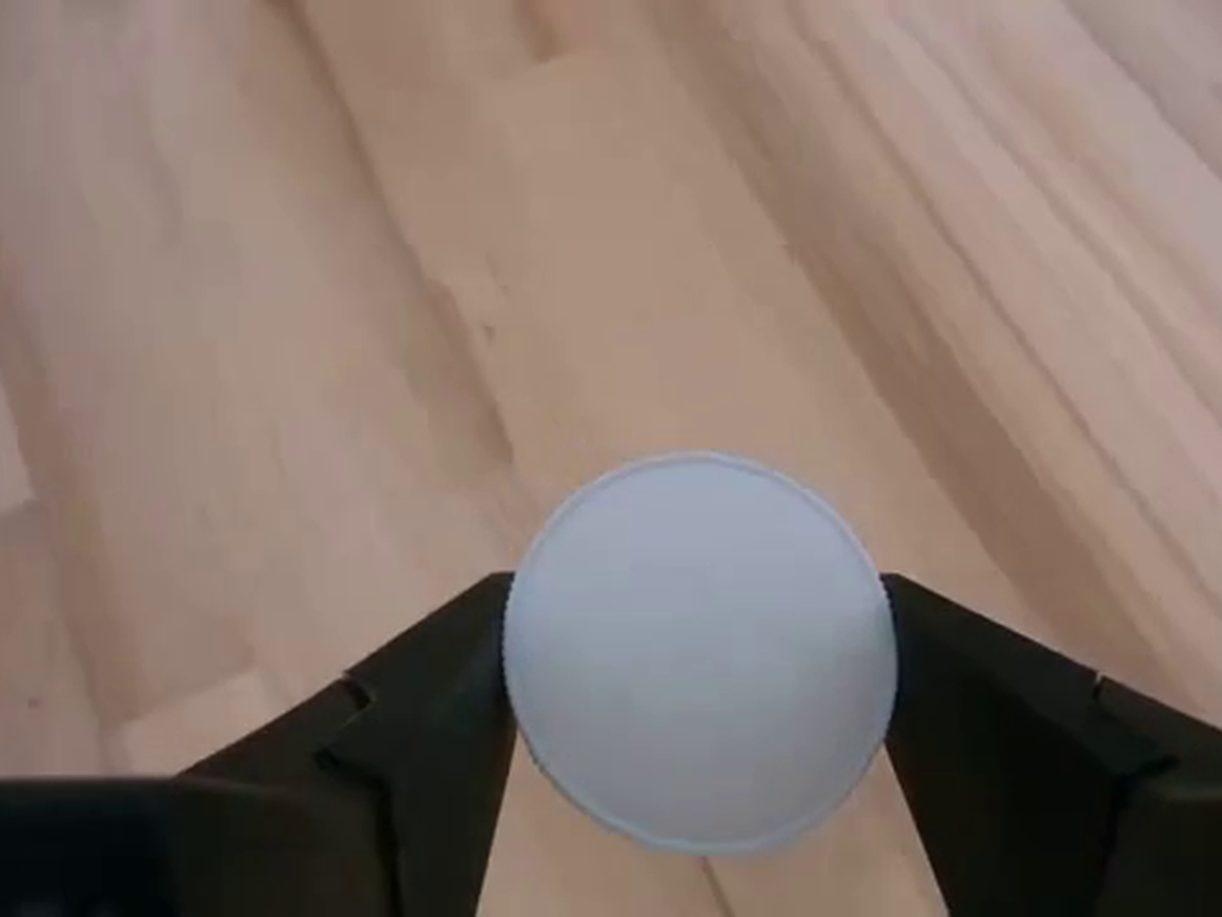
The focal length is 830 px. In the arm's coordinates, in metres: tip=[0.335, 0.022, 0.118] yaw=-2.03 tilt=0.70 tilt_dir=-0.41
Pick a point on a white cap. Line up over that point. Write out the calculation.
White cap: pixel (696, 640)
Going straight down, the gripper lands at: (705, 607)
Error right in the picture ≈ -0.002 m
Error up in the picture ≈ -0.007 m
Picture right, in the arm's axes = (cos(yaw), sin(yaw)) = (cos(-2.03), sin(-2.03)) = (-0.443, -0.896)
Picture up, in the arm's axes = (-sin(yaw), cos(yaw)) = (0.896, -0.443)
Move = error right × picture right + error up × picture up = -0.002 × (-0.443, -0.896) + (-0.007) × (0.896, -0.443) = (-0.005, 0.005) m
New position = tip + move = (0.335, 0.022) + (-0.005, 0.005) = (0.330, 0.027) m
Distance to move = √((-0.005)² + 0.005²) = 0.007 m
Lined up before the move (within 0.02 m)? 0.007 < 0.02, so yes
